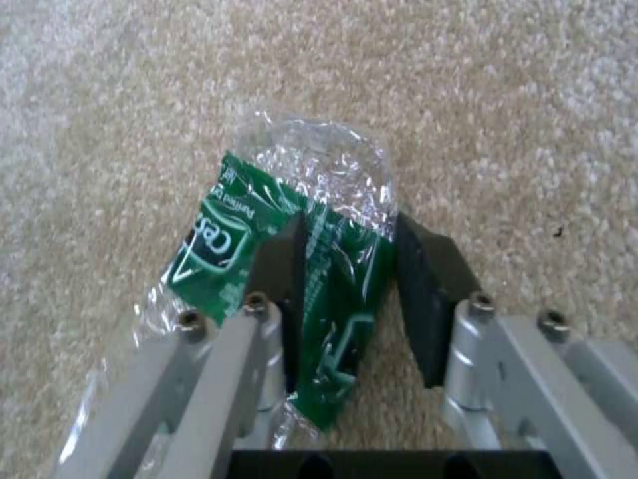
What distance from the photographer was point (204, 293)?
0.13m

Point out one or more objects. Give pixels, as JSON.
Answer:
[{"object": "green crushed bottle", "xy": [339, 279]}]

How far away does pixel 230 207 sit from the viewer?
0.13 m

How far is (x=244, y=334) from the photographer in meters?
0.08

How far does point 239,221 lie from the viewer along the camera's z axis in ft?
0.43
